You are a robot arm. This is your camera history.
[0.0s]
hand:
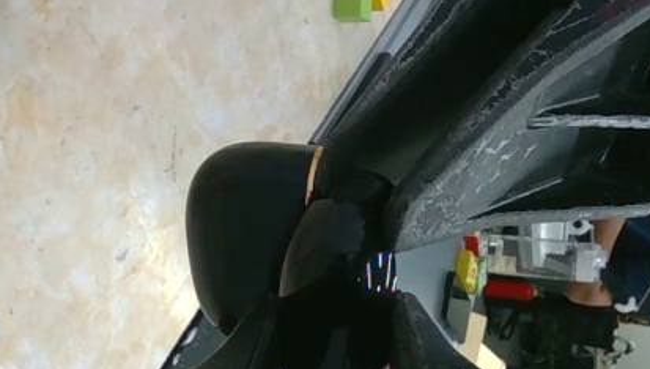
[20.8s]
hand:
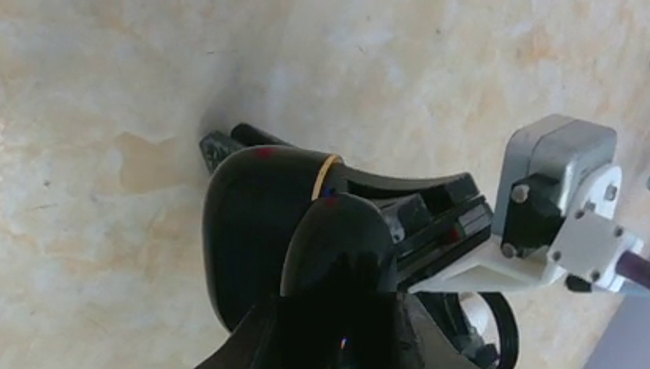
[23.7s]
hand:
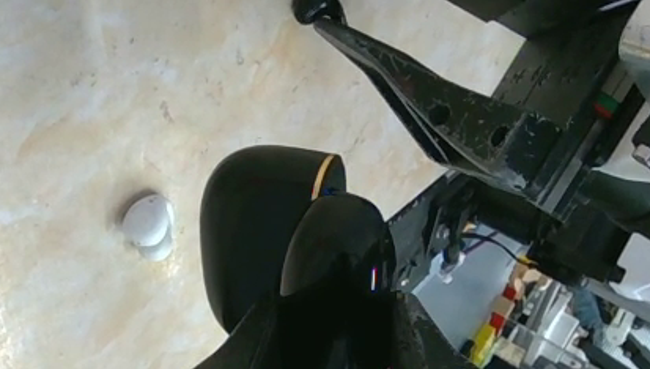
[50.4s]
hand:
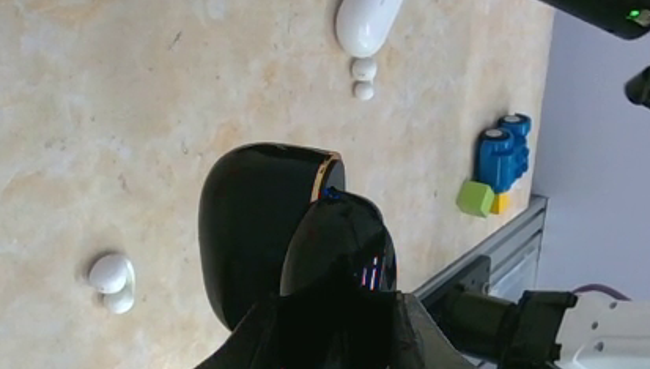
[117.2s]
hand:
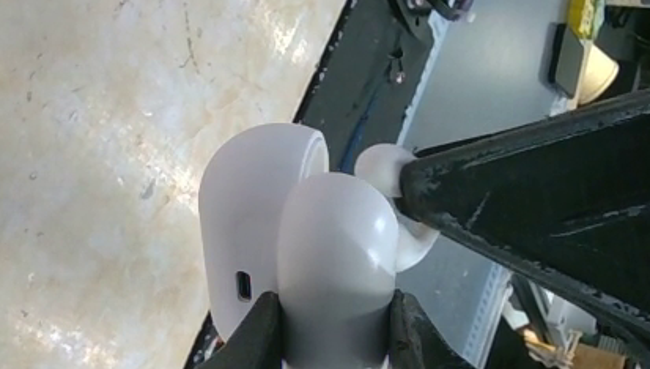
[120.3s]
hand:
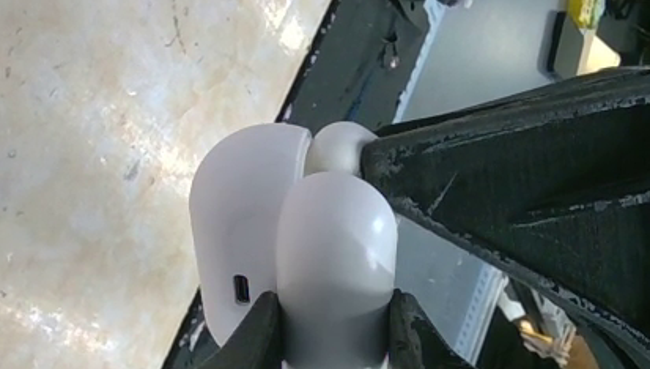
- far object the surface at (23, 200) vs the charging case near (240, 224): The surface at (23, 200).
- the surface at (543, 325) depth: 41.0 in.
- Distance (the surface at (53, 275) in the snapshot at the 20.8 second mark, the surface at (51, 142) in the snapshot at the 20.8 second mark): 2.4 in.
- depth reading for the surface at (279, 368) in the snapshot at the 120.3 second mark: 4.7 in.
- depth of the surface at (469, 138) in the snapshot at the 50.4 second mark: 25.3 in.
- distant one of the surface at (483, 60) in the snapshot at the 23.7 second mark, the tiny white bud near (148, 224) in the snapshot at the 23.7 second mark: The surface at (483, 60) in the snapshot at the 23.7 second mark.
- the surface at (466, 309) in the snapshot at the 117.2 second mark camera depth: 29.3 in.
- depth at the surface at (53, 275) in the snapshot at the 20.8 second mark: 11.8 in.
